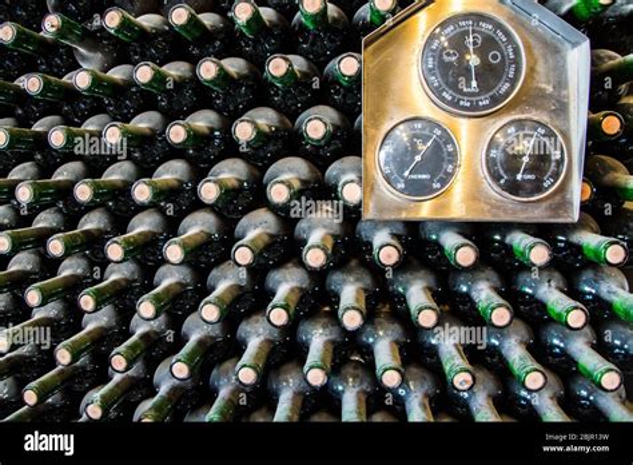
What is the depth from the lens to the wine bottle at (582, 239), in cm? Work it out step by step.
Edge pixels: (551, 245), (625, 244)
Real span parallel to the image plane ≈ 11.7 cm
Span in pixels = √((625 - 551)² + (245 - 244)²) = 74 px
Focal length ≈ 620 px
Depth = focal length × real span / span in pixels = 620 × 11.7 / 74 = 98.0 cm
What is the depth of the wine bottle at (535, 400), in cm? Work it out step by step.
Edge pixels: (508, 393), (564, 393)
Real span parallel to the image plane ≈ 8.8 cm
Span in pixels = 564 - 508 = 56 px
Depth = focal length × real span / span in pixels = 620 × 8.8 / 56 = 97.4 cm
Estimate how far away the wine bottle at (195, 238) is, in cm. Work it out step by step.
Edge pixels: (163, 246), (227, 246)
Real span parallel to the image plane ≈ 11.2 cm
Span in pixels = 227 - 163 = 64 px
Depth = focal length × real span / span in pixels = 620 × 11.2 / 64 = 108.5 cm
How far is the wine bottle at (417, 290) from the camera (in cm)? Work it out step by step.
Edge pixels: (414, 260), (414, 325)
Real span parallel to the image plane ≈ 10.8 cm
Span in pixels = 325 - 260 = 65 px
Depth = focal length × real span / span in pixels = 620 × 10.8 / 65 = 103.0 cm
